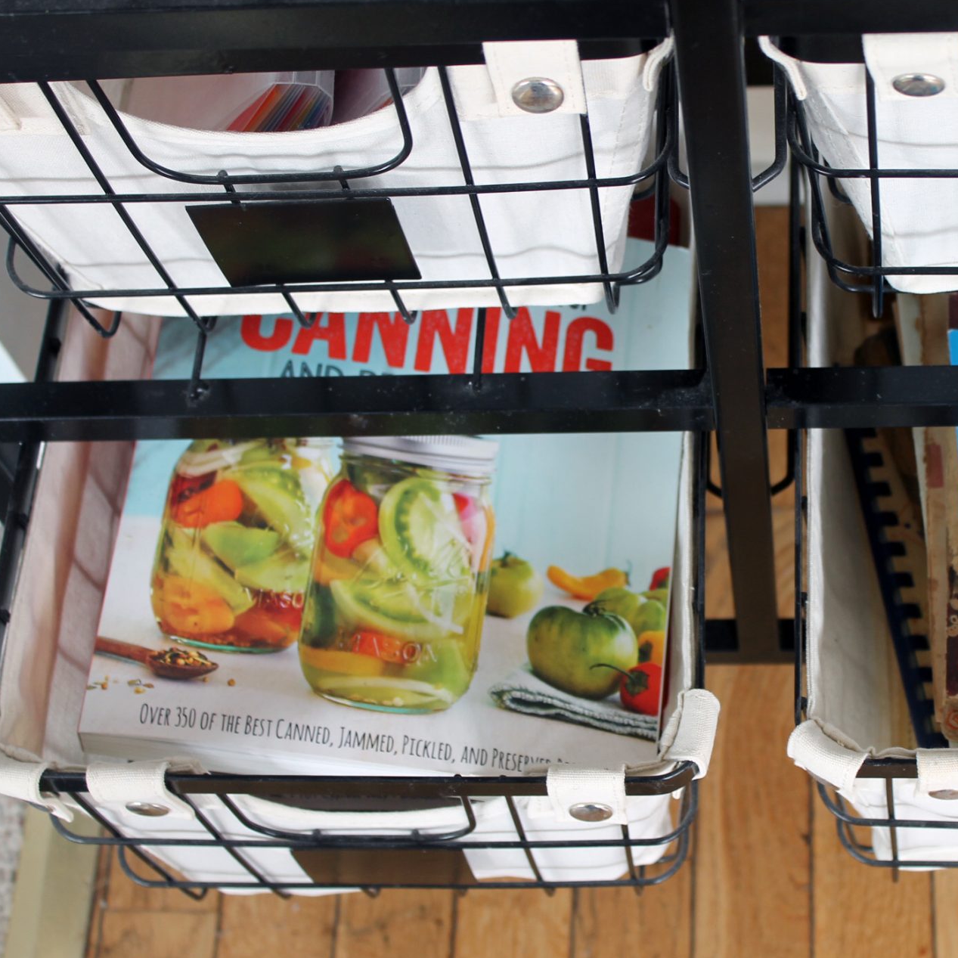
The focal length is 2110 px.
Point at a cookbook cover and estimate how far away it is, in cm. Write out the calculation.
Location: (397, 564)
Edges: (95, 656), (676, 480)
Size in the image = √((676 − 95)² + (656 − 480)²) = 607 px
True size ≈ 22.5 cm
Distance from the camera = focal length × true size / size in the image = 2110 × 22.5 / 607 = 78.2 cm
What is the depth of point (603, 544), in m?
0.80
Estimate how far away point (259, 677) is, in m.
0.77
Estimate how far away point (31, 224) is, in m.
0.68
